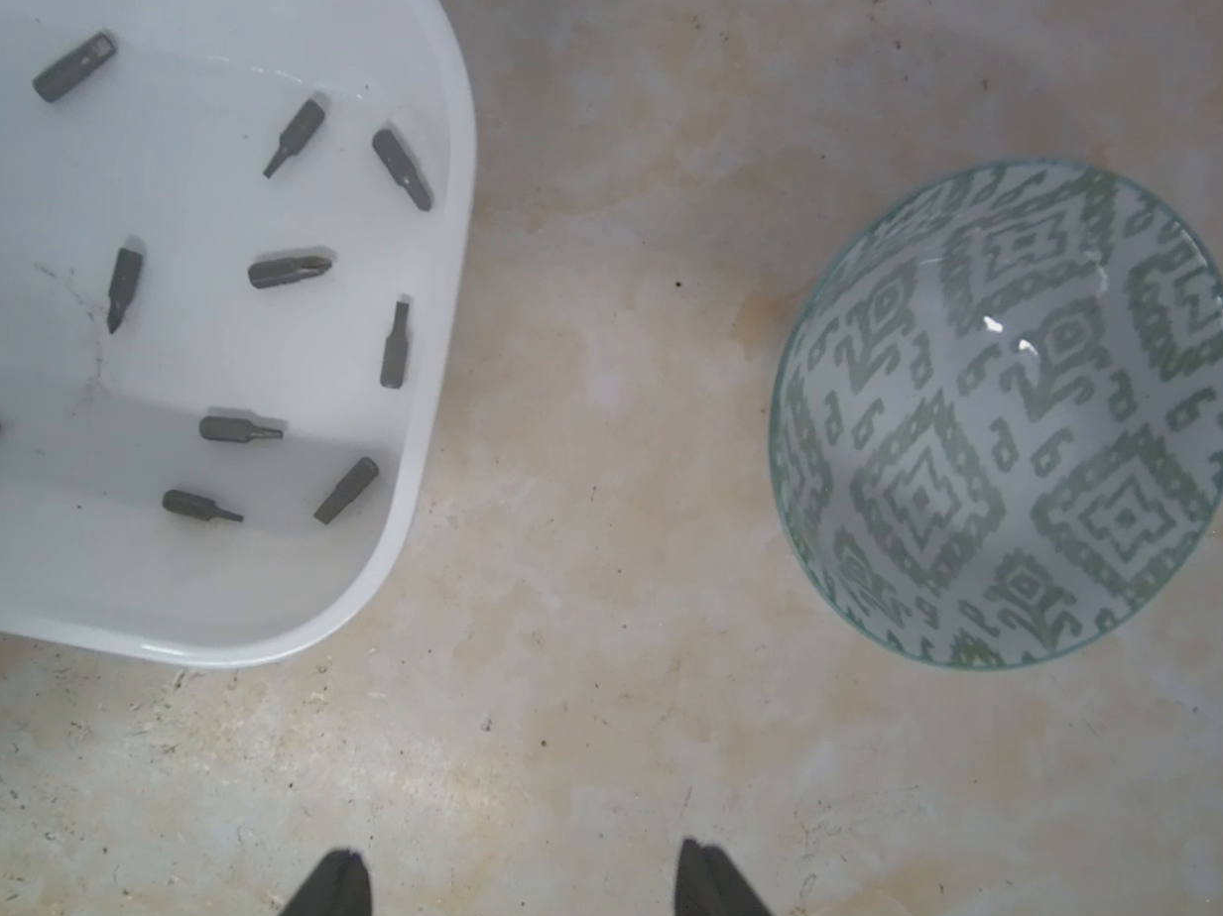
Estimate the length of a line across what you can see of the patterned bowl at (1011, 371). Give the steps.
Real size ≈ 12.0 cm
Edges: (1006, 161), (1006, 665)
Apparent size = 665 - 161 = 504 px
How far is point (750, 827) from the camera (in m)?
0.242
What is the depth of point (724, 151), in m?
0.210
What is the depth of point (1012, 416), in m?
0.209
